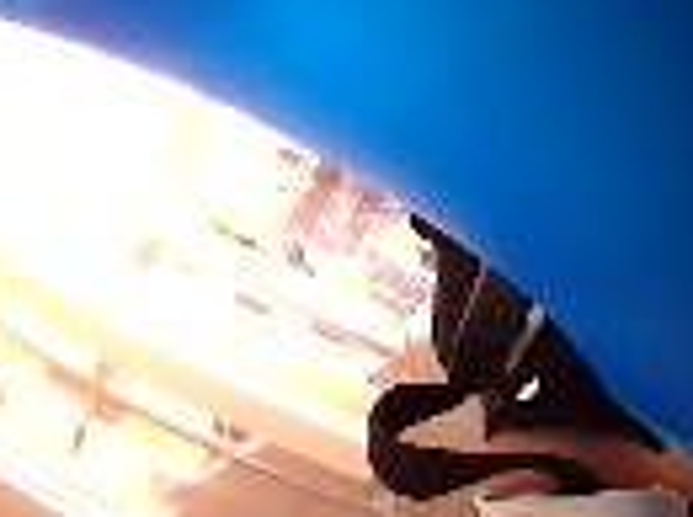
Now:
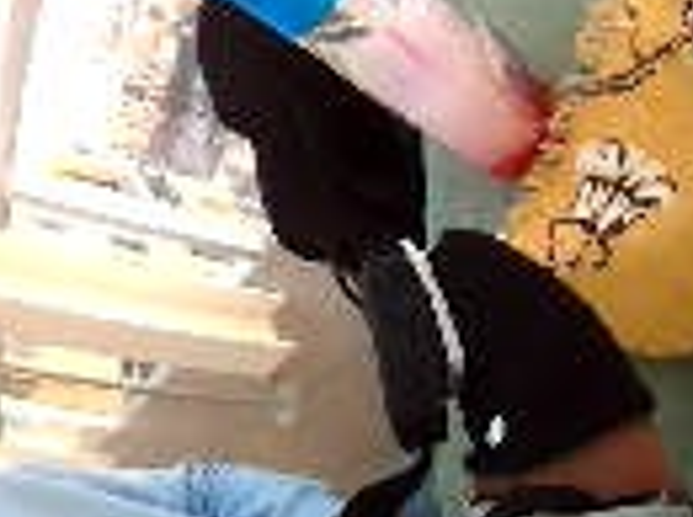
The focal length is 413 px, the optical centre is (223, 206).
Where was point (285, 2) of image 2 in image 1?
moved
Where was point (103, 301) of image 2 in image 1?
[223, 359]
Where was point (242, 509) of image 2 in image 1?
out of view
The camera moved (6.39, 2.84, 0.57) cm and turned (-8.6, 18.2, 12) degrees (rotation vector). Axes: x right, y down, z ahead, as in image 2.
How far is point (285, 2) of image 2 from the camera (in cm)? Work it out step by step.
Same point in image 1: it moved, so can't triangulate
Depth by eye: about 14.1 cm
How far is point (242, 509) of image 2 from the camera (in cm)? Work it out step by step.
Same point in image 1: out of view, so can't triangulate
Depth by eye: about 40.9 cm
